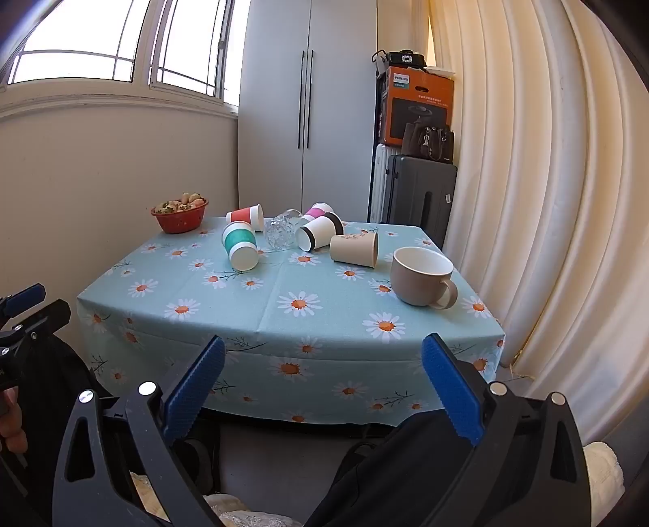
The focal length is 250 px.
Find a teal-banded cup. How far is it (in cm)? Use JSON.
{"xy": [240, 245], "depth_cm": 43.8}
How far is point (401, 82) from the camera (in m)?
1.150
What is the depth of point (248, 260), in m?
0.456
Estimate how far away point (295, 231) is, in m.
0.557
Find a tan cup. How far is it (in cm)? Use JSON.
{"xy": [354, 248], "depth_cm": 47.3}
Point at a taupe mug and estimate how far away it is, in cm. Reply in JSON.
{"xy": [422, 282], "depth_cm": 34.3}
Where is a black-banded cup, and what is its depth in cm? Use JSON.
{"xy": [319, 232], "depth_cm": 53.5}
